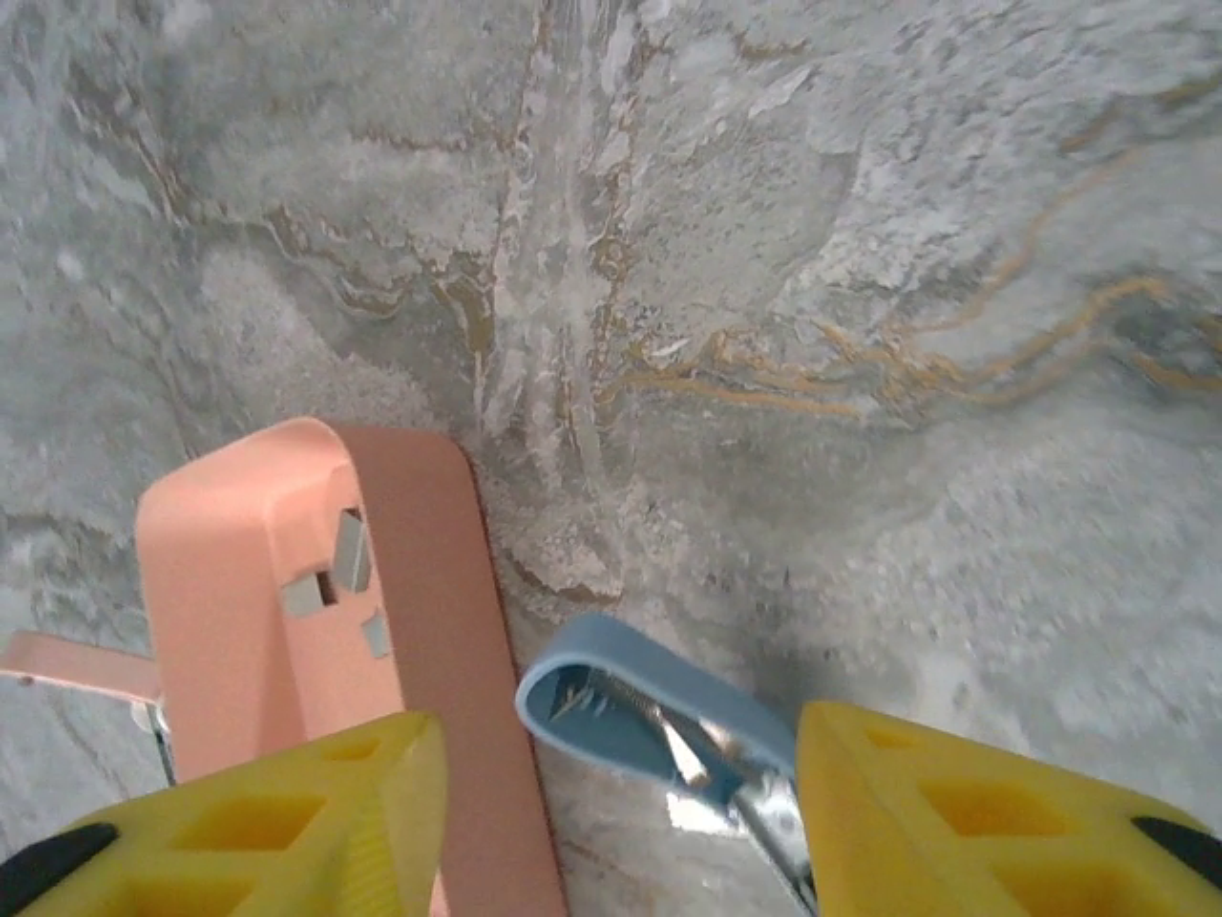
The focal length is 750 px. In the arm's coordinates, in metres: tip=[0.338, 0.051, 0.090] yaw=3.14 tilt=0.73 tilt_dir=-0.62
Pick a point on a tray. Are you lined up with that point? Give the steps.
Tray: pixel (413, 575)
Where the gripper would land if lowered straight down: (838, 610)
Gap right in the picture ~ -0.095 m
Gap up in the picture ~ 0.004 m
Picture right, in the arm's axes = (cos(yaw), sin(yaw)) = (cos(3.14), sin(3.14)) = (-1.000, 0.002)
Picture up, in the arm's axes = (-sin(yaw), cos(yaw)) = (-0.002, -1.000)
Move = gap right * picture right + gap up * picture up = -0.095 * (-1.000, 0.002) + 0.004 * (-0.002, -1.000) = (0.095, -0.004) m
New position = tip + move = (0.338, 0.051) + (0.095, -0.004) = (0.433, 0.047) m
Distance to move = sqrt(0.095**2 + (-0.004)**2) = 0.095 m
Lined up (within 0.02 m)? 0.095 >= 0.02, so no
